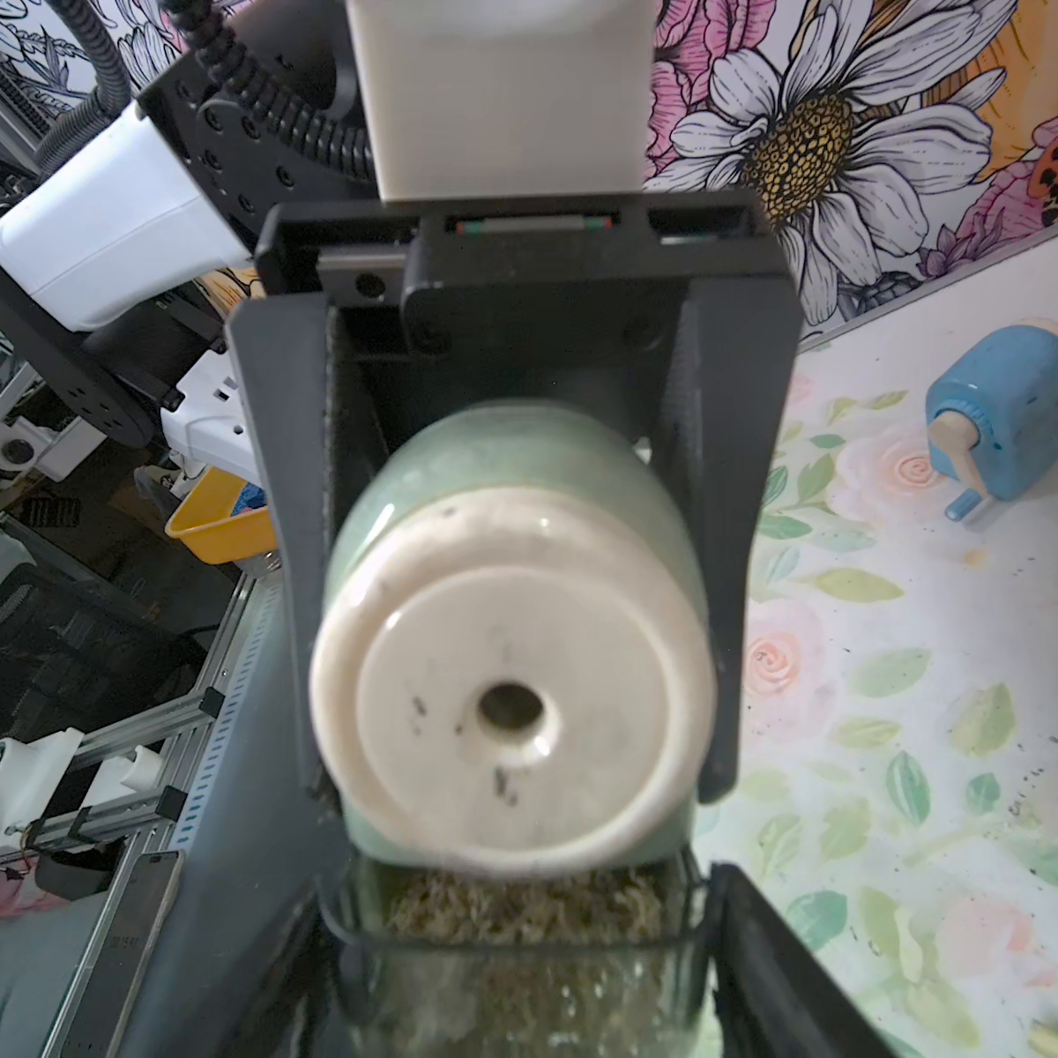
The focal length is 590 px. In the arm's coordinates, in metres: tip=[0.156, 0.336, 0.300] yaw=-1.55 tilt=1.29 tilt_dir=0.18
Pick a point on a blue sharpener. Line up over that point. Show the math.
Blue sharpener: at (1001, 412)
Spot straight below the gripper: (524, 891)
Gap right in the picture ≈ 0.197 m
Gap up in the picture ≈ 0.265 m
Picture right, in the arm's axes = (cos(yaw), sin(yaw)) = (cos(-1.55), sin(-1.55)) = (0.021, -1.000)
Picture up, in the arm's axes = (-sin(yaw), cos(yaw)) = (1.000, 0.021)
Move = gap right * picture right + gap up * picture up = 0.197 * (0.021, -1.000) + 0.265 * (1.000, 0.021) = (0.269, -0.191) m
New position = tip + move = (0.156, 0.336) + (0.269, -0.191) = (0.425, 0.145) m
Distance to move = sqrt(0.269^2 + (-0.191)^2) = 0.330 m
Lined up before the move (within 0.02 m)? 0.330 >= 0.02, so no
